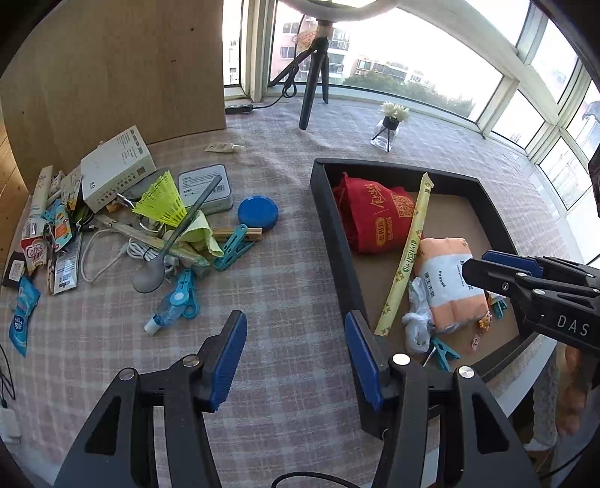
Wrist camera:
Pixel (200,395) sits 6.1 cm from the camera.
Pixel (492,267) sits 10.8 cm from the camera.
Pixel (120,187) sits 24.7 cm from the camera.
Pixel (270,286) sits 24.4 cm from the camera.
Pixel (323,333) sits 22.7 cm from the camera.
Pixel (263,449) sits 16.3 cm from the camera.
